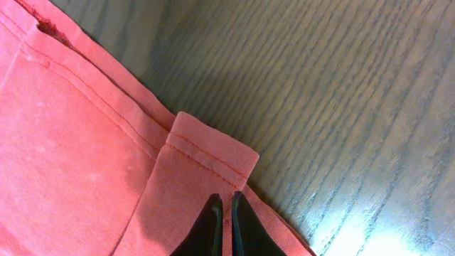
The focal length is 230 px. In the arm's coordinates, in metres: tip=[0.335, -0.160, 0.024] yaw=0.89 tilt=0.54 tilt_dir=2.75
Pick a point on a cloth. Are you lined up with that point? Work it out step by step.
Cloth: at (114, 168)
Where the gripper would land: (235, 195)
Error right in the picture ≈ -0.076 m
Error up in the picture ≈ 0.013 m
Picture right, in the arm's axes = (cos(yaw), sin(yaw)) = (cos(0.89), sin(0.89)) = (0.629, 0.777)
Picture up, in the arm's axes = (-sin(yaw), cos(yaw)) = (-0.777, 0.629)
Move = error right · picture right + error up · picture up = -0.076 · (0.629, 0.777) + 0.013 · (-0.777, 0.629) = (-0.058, -0.051) m
Target = tip + move = (0.335, -0.160) + (-0.058, -0.051) = (0.277, -0.211) m
Length of the move = √((-0.058)² + (-0.051)²) = 0.077 m
Lined up (within 0.02 m)? 0.077 ≥ 0.02, so no
